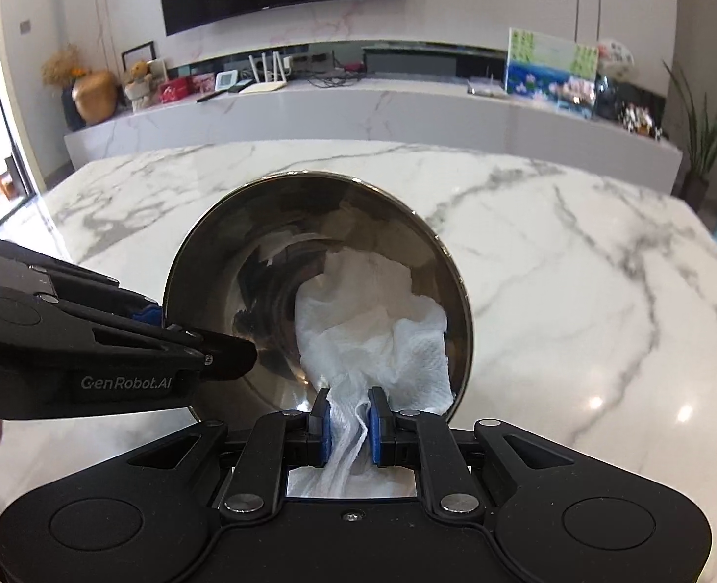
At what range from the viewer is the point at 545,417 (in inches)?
7.12

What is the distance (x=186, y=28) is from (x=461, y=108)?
1.380 metres

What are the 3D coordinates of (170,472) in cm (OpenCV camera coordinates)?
(-3.7, 3.5, 5.9)

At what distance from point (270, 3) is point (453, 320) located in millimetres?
1711

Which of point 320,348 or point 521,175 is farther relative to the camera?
point 521,175

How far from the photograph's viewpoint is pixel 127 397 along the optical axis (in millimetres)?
97

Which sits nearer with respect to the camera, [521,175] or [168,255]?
[168,255]

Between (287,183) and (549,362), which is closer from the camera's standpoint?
(287,183)

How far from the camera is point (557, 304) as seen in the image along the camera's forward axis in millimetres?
247

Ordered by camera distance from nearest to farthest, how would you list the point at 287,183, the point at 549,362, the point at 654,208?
1. the point at 287,183
2. the point at 549,362
3. the point at 654,208

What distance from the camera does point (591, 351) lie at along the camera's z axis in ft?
0.697

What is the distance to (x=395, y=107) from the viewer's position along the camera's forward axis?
128.2 cm

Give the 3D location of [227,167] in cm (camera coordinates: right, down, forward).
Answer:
(-18.0, -17.3, 46.6)

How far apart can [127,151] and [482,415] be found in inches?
88.57

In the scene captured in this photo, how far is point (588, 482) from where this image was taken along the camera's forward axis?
0.179 feet

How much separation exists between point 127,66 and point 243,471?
2488 millimetres

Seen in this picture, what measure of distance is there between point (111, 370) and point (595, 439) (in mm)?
231

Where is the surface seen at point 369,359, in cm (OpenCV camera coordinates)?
(0.4, 2.6, 14.2)

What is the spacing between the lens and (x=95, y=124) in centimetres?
169.9

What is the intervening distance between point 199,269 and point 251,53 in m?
1.798

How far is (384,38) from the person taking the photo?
1.301 meters

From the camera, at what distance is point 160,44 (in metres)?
1.475

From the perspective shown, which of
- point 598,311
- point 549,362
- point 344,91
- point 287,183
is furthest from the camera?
point 344,91
